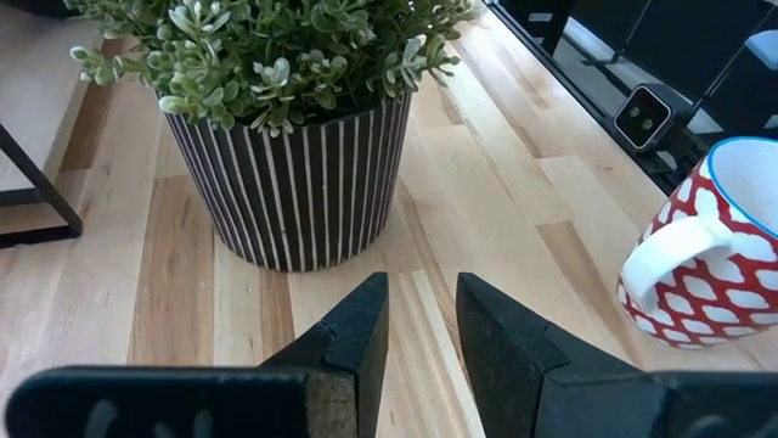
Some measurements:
### If the plant is the target, is a leftward correction in the camera view the wrong move?
No

### With x set to the plant's center column, would img[:, :x] contain the red-and-white patterned mug's center?
No

### A person stands in front of the camera, facing it. Which of their hands, left or right, is nearer to the red-and-white patterned mug?
Left

